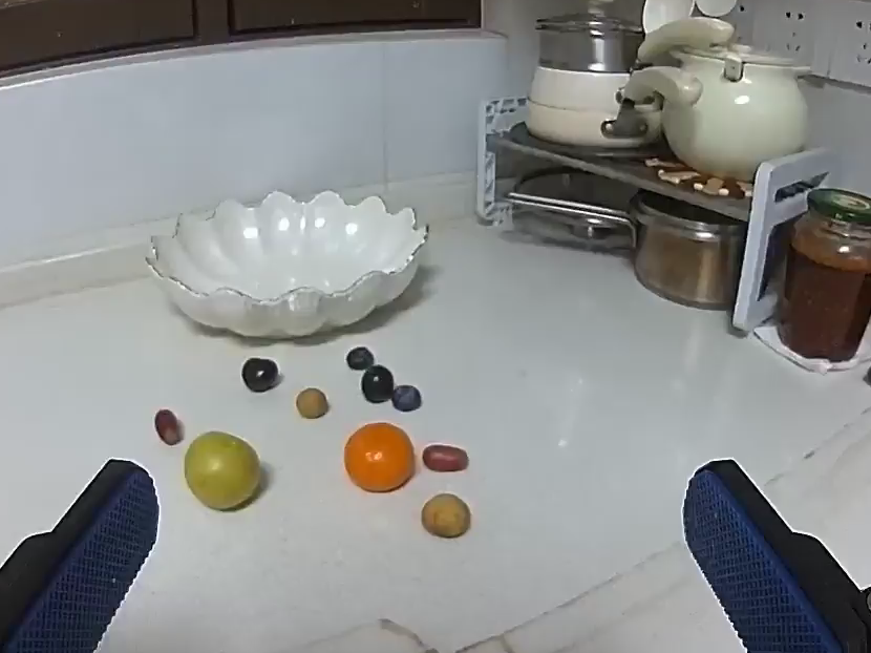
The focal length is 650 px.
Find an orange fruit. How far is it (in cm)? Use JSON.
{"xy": [379, 451], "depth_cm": 39.4}
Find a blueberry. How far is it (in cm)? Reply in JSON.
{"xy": [379, 385], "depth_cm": 49.0}
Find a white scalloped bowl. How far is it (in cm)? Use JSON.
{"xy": [280, 267], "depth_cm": 72.3}
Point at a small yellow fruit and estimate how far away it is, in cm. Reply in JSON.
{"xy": [443, 513], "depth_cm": 35.9}
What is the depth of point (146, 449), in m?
0.432
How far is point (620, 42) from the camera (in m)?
0.671
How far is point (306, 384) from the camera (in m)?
0.517
